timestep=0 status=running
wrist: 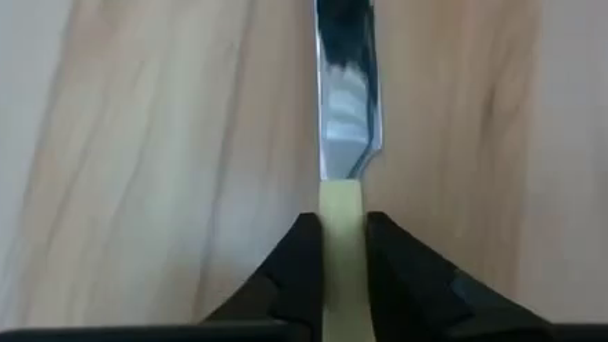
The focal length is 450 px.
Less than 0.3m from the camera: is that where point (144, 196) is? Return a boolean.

true

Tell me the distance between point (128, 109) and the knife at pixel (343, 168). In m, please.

Straight-line distance, point (128, 109) to the knife at pixel (343, 168): 0.054m.

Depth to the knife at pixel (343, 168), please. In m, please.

The camera is separated from the knife at pixel (343, 168) by 0.099m.

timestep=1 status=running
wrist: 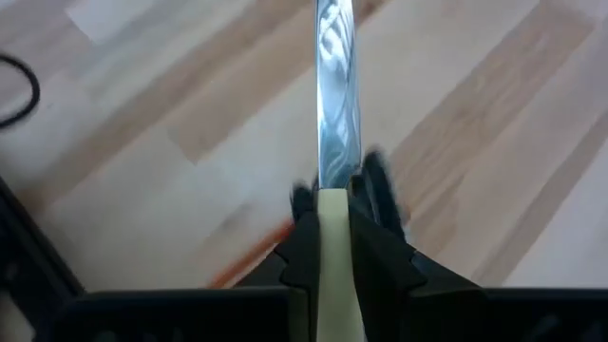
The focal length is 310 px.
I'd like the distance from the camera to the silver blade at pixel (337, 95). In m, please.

The camera sees the silver blade at pixel (337, 95) at a depth of 0.111m.

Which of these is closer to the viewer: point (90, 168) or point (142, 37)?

Comparing point (90, 168) and point (142, 37), the smaller distance from the camera belongs to point (90, 168).

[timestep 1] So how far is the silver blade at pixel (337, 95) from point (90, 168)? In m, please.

The 3D distance between the silver blade at pixel (337, 95) and point (90, 168) comes to 0.190m.

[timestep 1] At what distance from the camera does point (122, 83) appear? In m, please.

The z-distance from the camera to point (122, 83) is 0.230m.

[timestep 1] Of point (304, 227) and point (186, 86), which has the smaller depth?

Weighing point (304, 227) against point (186, 86) for camera distance, the nearer is point (304, 227).

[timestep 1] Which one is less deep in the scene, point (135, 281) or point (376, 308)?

Between point (135, 281) and point (376, 308), the one that comes first in depth is point (376, 308).

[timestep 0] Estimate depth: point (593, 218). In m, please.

From where the picture was taken, point (593, 218) is about 0.092m away.

